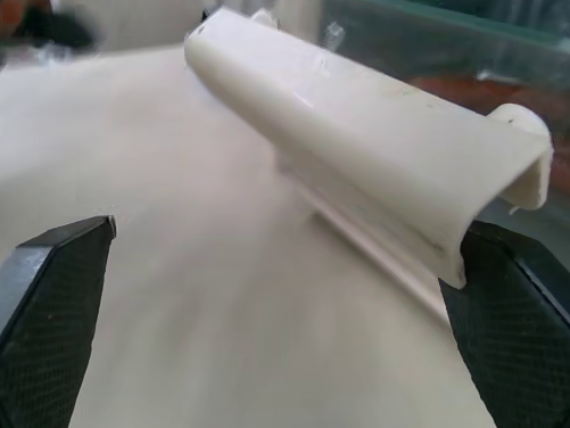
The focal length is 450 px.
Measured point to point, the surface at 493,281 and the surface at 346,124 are 1.6 inches apart.
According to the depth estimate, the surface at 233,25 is 5.6 inches from the camera.
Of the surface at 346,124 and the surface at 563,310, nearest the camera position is the surface at 563,310.
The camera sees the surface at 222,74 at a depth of 5.0 inches.
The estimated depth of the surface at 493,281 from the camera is 3.0 inches.
